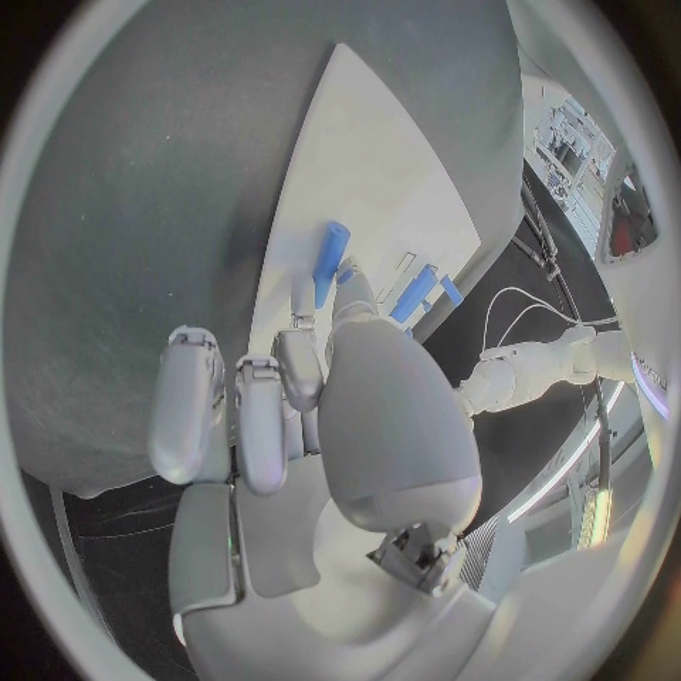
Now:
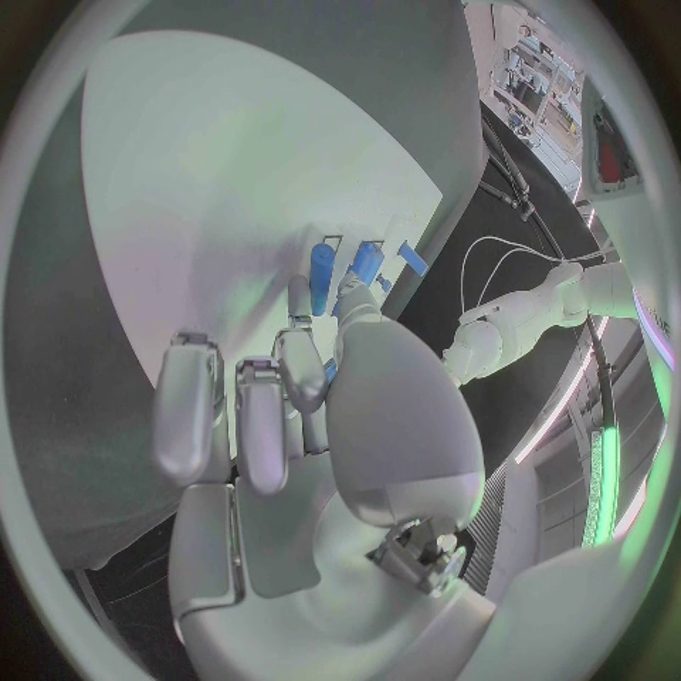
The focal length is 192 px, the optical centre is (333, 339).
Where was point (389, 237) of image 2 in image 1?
[437, 266]
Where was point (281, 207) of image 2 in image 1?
[389, 223]
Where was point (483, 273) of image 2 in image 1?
[506, 320]
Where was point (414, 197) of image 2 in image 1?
[461, 239]
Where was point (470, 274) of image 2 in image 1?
[494, 318]
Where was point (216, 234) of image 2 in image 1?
[352, 225]
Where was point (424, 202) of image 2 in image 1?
[467, 244]
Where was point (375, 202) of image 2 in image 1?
[436, 237]
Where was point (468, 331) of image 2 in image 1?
[487, 366]
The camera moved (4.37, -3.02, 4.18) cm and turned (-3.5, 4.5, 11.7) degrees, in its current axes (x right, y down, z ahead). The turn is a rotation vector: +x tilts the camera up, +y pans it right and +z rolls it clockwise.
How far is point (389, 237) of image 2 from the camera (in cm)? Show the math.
Match in image 1: (437, 266)
Lens distortion: too large to triangulate
Estimated depth ≈ 20.8 cm
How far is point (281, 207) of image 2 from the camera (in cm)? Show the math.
Match in image 1: (389, 223)
Lens distortion: too large to triangulate
Estimated depth ≈ 9.1 cm
